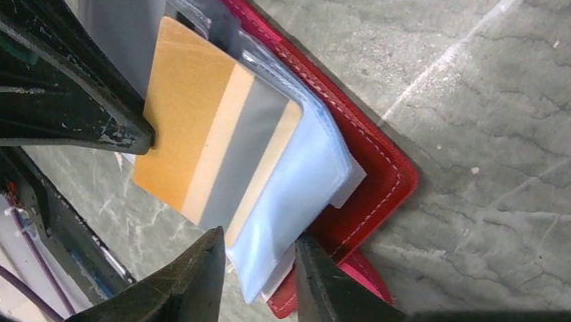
The red card holder near (344,226), relative to the gripper: left side or right side?
Answer: Looks like right.
